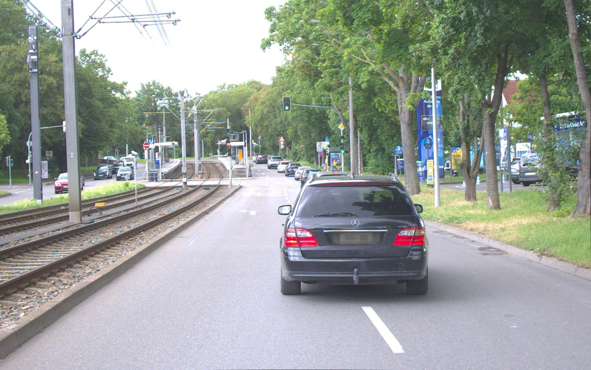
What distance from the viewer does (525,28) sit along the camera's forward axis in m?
26.0

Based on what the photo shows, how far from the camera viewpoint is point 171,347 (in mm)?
9321

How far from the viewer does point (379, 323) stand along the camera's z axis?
35.5 ft

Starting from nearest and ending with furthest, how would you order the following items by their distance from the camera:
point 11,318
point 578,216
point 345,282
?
1. point 11,318
2. point 345,282
3. point 578,216

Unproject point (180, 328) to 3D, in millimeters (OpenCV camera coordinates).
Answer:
(-1123, 1454, 10501)

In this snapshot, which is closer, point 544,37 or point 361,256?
point 361,256

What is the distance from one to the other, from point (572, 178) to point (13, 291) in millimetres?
15236

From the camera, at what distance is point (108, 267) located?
1585 centimetres

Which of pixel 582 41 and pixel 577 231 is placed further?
pixel 582 41

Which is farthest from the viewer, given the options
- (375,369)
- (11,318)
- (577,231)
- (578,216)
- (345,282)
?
(578,216)

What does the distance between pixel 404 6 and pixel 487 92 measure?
3.26 meters

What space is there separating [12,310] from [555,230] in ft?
38.2

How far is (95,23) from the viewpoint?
30.4m

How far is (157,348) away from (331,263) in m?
2.99

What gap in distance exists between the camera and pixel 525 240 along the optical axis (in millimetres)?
19524

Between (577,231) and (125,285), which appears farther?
(577,231)

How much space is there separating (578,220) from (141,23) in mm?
15490

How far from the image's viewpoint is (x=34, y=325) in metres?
9.64

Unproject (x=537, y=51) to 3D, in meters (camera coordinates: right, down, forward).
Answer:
(5.76, -3.04, 24.93)

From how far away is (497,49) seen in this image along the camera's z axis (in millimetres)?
24707

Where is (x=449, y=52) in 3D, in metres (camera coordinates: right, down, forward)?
(3.47, -2.83, 23.41)

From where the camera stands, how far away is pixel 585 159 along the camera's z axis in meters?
21.1

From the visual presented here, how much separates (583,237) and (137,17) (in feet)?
55.9
